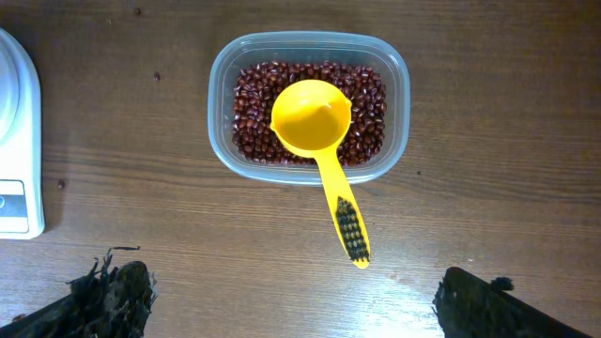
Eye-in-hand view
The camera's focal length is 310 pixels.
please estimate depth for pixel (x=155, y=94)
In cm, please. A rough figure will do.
32cm.

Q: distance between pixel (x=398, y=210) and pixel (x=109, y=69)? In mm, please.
338mm.

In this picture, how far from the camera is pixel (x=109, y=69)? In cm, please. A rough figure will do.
32cm.

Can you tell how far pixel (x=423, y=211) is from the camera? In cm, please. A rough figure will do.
31cm.

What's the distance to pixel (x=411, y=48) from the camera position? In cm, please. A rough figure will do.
31cm.

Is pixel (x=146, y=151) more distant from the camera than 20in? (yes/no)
No.

